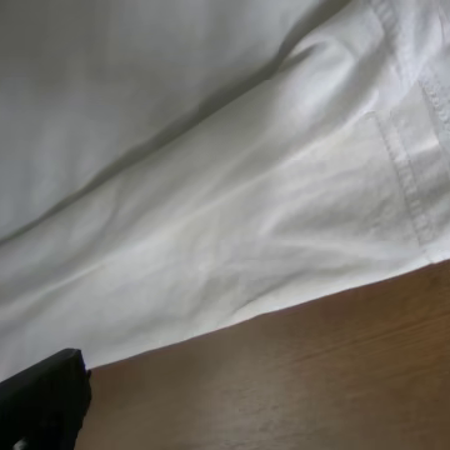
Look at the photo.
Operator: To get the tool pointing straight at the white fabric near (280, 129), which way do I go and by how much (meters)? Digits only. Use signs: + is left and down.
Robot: (-0.002, -0.031)
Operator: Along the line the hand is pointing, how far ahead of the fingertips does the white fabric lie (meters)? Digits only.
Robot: 0.125
